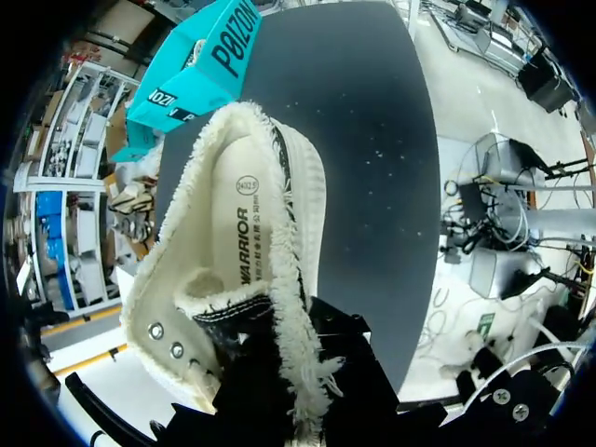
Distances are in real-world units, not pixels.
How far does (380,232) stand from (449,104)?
1185 millimetres

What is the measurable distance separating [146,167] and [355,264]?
5.986ft

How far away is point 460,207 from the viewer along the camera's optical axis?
74.8 centimetres

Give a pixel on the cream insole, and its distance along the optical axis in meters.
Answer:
(247, 234), 0.110 meters

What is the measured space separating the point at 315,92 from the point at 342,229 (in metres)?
0.261

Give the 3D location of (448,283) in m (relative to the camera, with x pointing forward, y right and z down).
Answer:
(0.784, 0.741, 0.280)

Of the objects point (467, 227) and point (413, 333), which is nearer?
point (413, 333)

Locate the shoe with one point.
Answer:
[234, 270]

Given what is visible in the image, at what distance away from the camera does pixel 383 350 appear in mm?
291

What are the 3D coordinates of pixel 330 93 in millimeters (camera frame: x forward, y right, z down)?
(300, 48, -250)

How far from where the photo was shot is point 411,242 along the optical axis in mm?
276

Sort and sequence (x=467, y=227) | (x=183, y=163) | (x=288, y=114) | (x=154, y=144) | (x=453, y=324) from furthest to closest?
1. (x=154, y=144)
2. (x=453, y=324)
3. (x=467, y=227)
4. (x=183, y=163)
5. (x=288, y=114)

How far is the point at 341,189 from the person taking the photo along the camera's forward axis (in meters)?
0.305

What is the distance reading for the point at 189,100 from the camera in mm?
310

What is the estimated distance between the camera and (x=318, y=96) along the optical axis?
0.307 meters

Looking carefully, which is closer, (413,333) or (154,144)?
(413,333)

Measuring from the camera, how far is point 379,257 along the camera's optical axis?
0.292m

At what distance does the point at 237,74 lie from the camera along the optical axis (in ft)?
1.060

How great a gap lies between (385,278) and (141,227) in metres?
1.839
